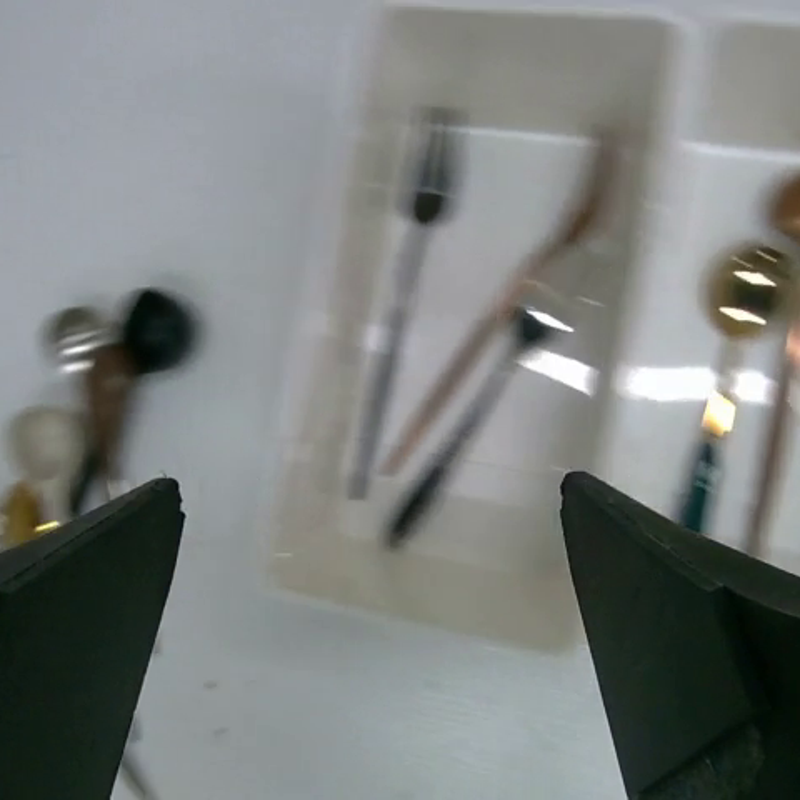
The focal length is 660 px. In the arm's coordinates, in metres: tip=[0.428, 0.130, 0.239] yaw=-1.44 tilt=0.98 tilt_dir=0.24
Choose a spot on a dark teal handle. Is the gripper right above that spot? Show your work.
Dark teal handle: pixel (702, 487)
Where the gripper would land: (447, 479)
Gap right in the image ≈ 0.128 m
Gap up in the image ≈ -0.006 m
Image right, in the arm's axes = (cos(yaw), sin(yaw)) = (cos(-1.44), sin(-1.44)) = (0.130, -0.991)
Image up, in the arm's axes = (-sin(yaw), cos(yaw)) = (0.991, 0.130)
Move = gap right × image right + gap up × image up = 0.128 × (0.130, -0.991) + (-0.006) × (0.991, 0.130) = (0.011, -0.128) m
New position = tip + move = (0.428, 0.130) + (0.011, -0.128) = (0.439, 0.002) m
Distance to move = √(0.011² + (-0.128)²) = 0.128 m
Lined up (within 0.02 m)? 0.128 ≥ 0.02, so no
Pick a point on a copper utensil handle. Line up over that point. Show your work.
Copper utensil handle: pixel (799, 345)
Where the gripper would land: (447, 479)
Gap right in the image ≈ 0.178 m
Gap up in the image ≈ 0.064 m
Image right, in the arm's axes = (cos(yaw), sin(yaw)) = (cos(-1.44), sin(-1.44)) = (0.130, -0.991)
Image up, in the arm's axes = (-sin(yaw), cos(yaw)) = (0.991, 0.130)
Move = gap right × image right + gap up × image up = 0.178 × (0.130, -0.991) + 0.064 × (0.991, 0.130) = (0.087, -0.168) m
New position = tip + move = (0.428, 0.130) + (0.087, -0.168) = (0.515, -0.038) m
Distance to move = √(0.087² + (-0.168)²) = 0.189 m
Lined up before moving (within 0.02 m)? 0.189 ≥ 0.02, so no
